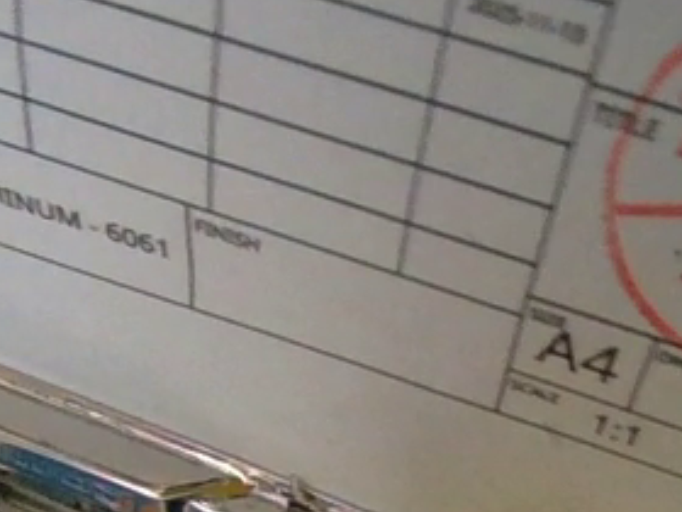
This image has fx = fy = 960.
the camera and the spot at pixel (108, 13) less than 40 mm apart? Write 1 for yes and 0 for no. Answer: 0
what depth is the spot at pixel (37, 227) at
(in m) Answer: 0.083
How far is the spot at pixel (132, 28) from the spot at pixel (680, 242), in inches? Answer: 1.5
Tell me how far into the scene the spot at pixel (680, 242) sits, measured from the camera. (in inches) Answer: 2.3
